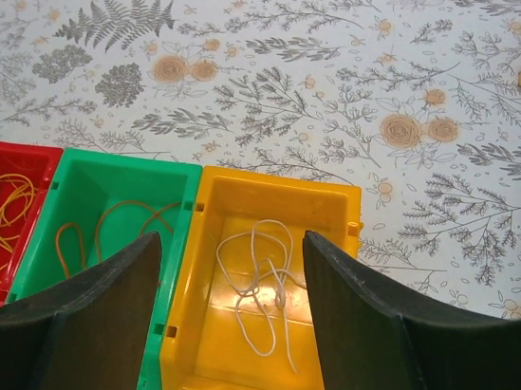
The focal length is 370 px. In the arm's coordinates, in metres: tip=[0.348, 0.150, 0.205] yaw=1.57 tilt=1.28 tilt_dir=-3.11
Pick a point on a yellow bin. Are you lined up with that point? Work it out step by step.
Yellow bin: at (213, 376)
Going straight down, the gripper lands at: (258, 302)
Error right in the picture ≈ -0.038 m
Error up in the picture ≈ -0.058 m
Picture right, in the arm's axes = (cos(yaw), sin(yaw)) = (cos(1.57), sin(1.57)) = (0.001, 1.000)
Picture up, in the arm's axes = (-sin(yaw), cos(yaw)) = (-1.000, 0.001)
Move = error right * picture right + error up * picture up = -0.038 * (0.001, 1.000) + (-0.058) * (-1.000, 0.001) = (0.058, -0.038) m
Goal = tip + move = (0.348, 0.150) + (0.058, -0.038) = (0.406, 0.112) m
Length of the move = sqrt(0.058^2 + (-0.038)^2) = 0.069 m
Lined up (within 0.02 m)? 0.069 >= 0.02, so no
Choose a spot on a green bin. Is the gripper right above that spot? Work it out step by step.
Green bin: at (92, 181)
Going straight down, the gripper lands at: (258, 302)
Error right in the picture ≈ -0.145 m
Error up in the picture ≈ 0.101 m
Picture right, in the arm's axes = (cos(yaw), sin(yaw)) = (cos(1.57), sin(1.57)) = (0.001, 1.000)
Picture up, in the arm's axes = (-sin(yaw), cos(yaw)) = (-1.000, 0.001)
Move = error right * picture right + error up * picture up = -0.145 * (0.001, 1.000) + 0.101 * (-1.000, 0.001) = (-0.101, -0.145) m
Goal = tip + move = (0.348, 0.150) + (-0.101, -0.145) = (0.247, 0.005) m
Length of the move = sqrt((-0.101)^2 + (-0.145)^2) = 0.177 m
Lined up (within 0.02 m)? 0.177 >= 0.02, so no
